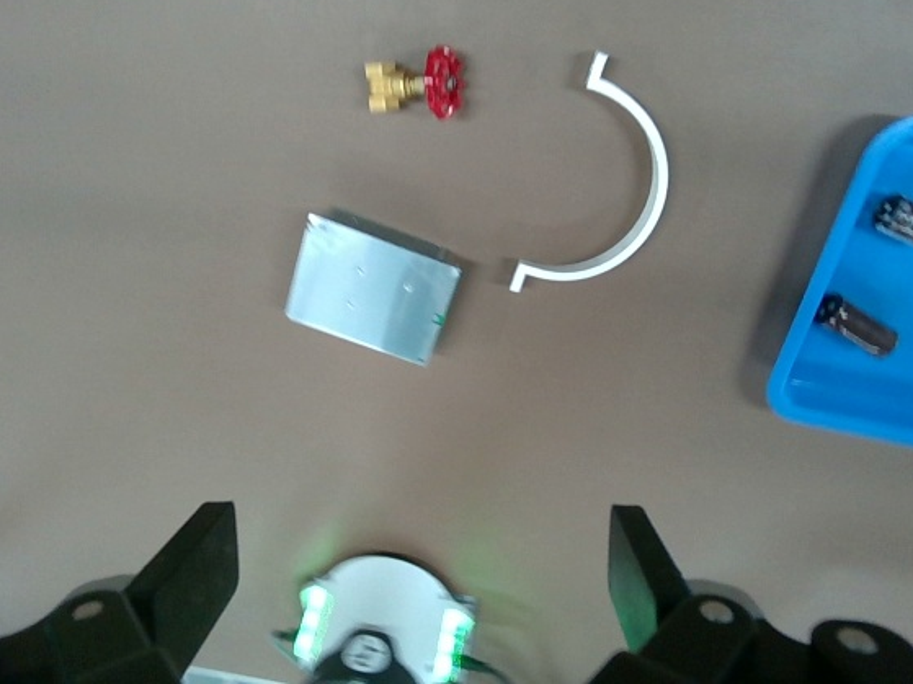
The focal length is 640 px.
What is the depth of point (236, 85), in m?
0.513
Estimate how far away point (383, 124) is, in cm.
51.4
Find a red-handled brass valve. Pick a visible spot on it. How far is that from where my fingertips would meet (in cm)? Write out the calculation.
Where the fingertips would meet: at (422, 538), depth ≈ 16.4 cm
Red-handled brass valve: at (394, 84), depth ≈ 47.8 cm
Ahead = object depth − fingertip depth = 47.8 − 16.4 = 31.4 cm
Right of the fingertips ≈ -4.1 cm
Down from the fingertips ≈ -22.5 cm
Distance = √(ahead² + right² + down²) = √(31.4² + (-4.1)² + (-22.5)²) = 38.8 cm
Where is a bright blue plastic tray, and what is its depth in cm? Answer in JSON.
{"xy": [912, 397], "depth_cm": 55.8}
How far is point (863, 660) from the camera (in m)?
0.091
